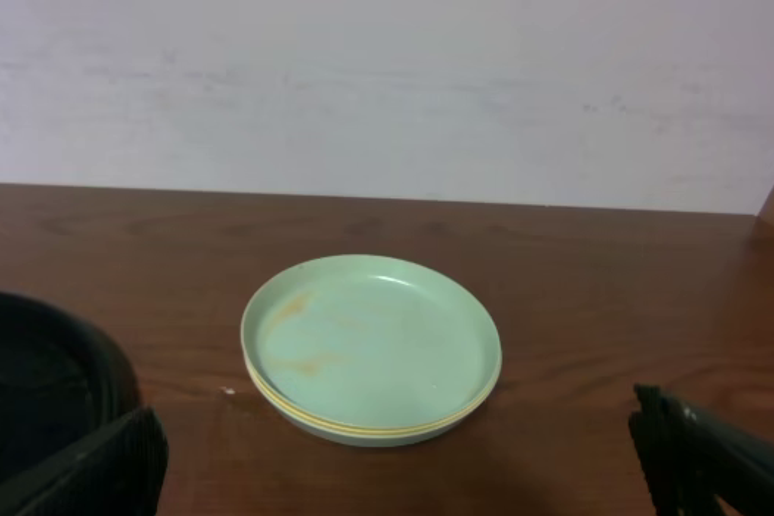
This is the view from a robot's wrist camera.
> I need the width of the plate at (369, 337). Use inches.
The plate at (369, 337) has a width of 7.0 inches.
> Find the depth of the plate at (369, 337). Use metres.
From the lens, the plate at (369, 337) is about 0.360 metres away.
